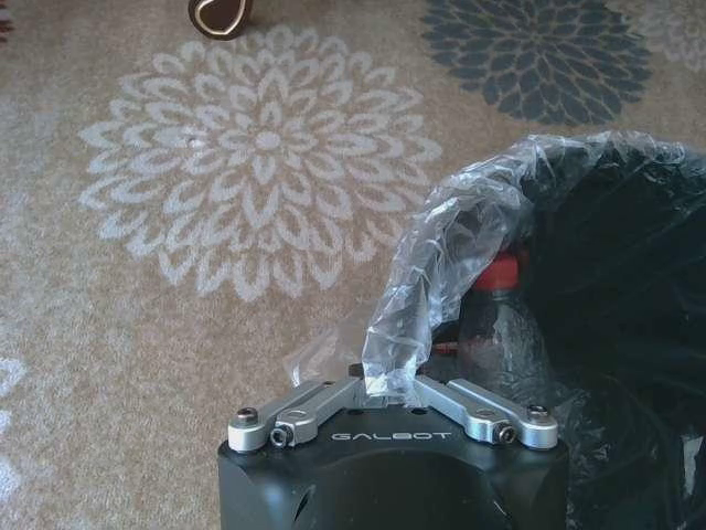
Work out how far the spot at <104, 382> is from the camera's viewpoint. 0.420 m
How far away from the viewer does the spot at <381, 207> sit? 0.536 m
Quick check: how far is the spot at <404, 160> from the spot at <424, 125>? 0.071 m
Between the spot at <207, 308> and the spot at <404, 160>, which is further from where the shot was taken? The spot at <404, 160>
